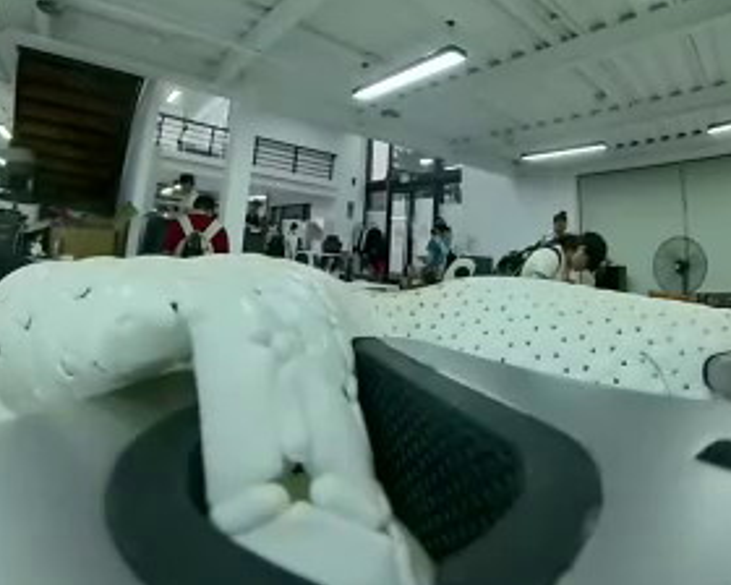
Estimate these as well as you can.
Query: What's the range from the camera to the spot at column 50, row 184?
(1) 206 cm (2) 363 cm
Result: 2
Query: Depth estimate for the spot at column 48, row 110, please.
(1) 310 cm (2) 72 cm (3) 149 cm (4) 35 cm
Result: 1
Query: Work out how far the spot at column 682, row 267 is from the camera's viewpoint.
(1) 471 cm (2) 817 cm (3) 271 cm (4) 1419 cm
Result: 1
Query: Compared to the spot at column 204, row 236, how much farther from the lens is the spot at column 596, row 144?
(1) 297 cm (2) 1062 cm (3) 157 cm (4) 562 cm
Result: 3
